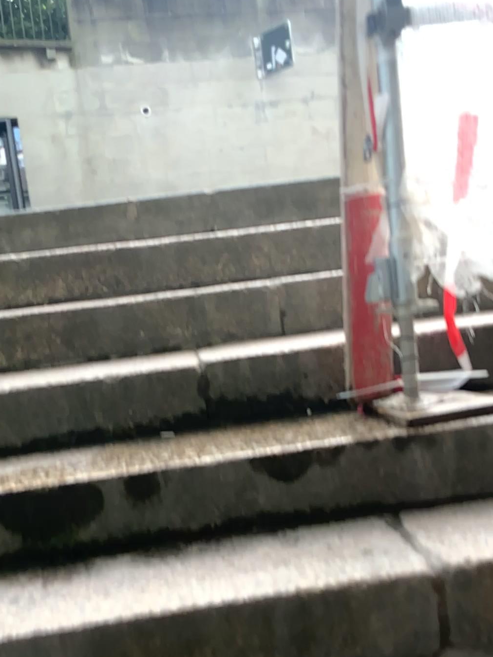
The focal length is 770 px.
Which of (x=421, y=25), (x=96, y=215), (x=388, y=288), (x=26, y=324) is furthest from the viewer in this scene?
(x=96, y=215)

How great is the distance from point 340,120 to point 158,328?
0.74m

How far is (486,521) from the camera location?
1.48m

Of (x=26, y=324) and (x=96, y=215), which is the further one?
(x=96, y=215)

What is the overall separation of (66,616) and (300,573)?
0.41 m

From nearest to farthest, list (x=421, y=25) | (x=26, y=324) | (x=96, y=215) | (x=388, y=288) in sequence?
(x=421, y=25) → (x=388, y=288) → (x=26, y=324) → (x=96, y=215)

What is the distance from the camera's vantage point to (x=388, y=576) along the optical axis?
1.33 m

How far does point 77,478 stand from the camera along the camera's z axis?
63.9 inches

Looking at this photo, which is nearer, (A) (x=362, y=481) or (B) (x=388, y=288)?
(A) (x=362, y=481)

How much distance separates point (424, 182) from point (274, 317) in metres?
0.65

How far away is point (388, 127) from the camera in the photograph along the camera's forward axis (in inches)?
70.9

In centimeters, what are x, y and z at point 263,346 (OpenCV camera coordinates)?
(5, 5, 203)

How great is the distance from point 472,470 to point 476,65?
2.70 feet

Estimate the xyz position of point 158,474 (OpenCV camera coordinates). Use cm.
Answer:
(-19, 31, 162)

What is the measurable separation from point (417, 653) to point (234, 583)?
1.16 ft

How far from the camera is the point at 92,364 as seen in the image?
1.95m

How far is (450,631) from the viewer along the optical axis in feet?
4.46

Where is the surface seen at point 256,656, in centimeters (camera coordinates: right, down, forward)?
(2, 58, 132)

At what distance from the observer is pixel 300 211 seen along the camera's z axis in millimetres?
2665

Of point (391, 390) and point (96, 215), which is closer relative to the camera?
point (391, 390)

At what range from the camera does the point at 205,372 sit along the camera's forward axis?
1.93 meters

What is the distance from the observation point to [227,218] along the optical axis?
2.62 meters

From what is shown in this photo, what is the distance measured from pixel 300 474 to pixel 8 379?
30.6 inches
